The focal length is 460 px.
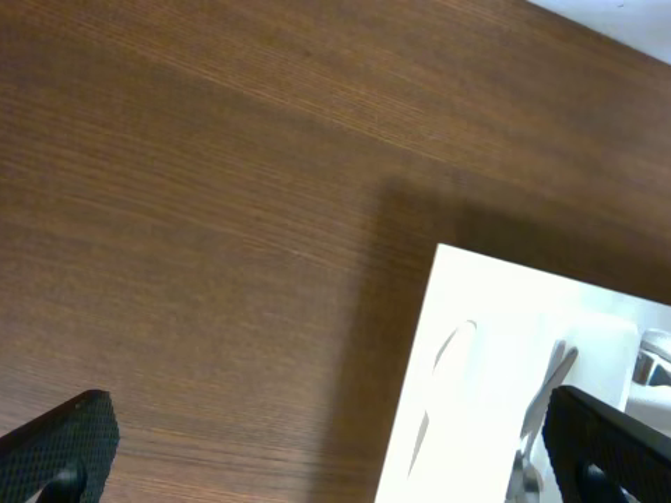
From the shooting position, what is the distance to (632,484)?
0.227 ft

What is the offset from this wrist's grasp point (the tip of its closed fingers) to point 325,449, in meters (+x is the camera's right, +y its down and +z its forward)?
(-0.007, 0.115, 0.246)

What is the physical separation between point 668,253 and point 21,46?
0.535 metres

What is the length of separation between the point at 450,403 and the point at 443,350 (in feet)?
0.141

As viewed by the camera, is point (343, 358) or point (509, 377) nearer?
point (343, 358)

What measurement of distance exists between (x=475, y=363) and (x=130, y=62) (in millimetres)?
338

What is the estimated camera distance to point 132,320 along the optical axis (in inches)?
12.28

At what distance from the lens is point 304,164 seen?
1.099 feet

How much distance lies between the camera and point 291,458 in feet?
1.104

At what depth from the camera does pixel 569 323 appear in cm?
37.6

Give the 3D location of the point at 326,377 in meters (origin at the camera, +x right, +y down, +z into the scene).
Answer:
(-0.007, 0.095, 0.341)

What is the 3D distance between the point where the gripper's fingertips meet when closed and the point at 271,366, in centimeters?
24.7

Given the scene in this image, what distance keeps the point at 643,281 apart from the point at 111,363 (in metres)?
0.439

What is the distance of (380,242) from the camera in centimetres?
34.8

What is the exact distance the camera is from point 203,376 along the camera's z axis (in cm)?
32.2

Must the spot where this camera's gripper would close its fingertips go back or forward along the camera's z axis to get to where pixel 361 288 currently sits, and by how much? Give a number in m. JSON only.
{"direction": "forward", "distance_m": 0.250}

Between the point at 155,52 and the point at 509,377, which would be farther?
the point at 509,377

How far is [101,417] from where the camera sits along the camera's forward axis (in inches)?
3.56

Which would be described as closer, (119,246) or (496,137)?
(119,246)

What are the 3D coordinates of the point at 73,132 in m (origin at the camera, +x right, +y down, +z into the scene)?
(-0.176, -0.080, 0.302)

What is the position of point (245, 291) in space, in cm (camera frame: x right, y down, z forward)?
(-6.5, 2.9, 32.8)

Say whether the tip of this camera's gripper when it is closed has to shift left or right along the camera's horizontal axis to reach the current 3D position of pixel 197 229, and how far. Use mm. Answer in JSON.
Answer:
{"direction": "left", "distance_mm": 96}

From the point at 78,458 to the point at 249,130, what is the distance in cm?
27.5

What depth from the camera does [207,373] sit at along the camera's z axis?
323 mm

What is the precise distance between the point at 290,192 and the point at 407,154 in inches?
3.78
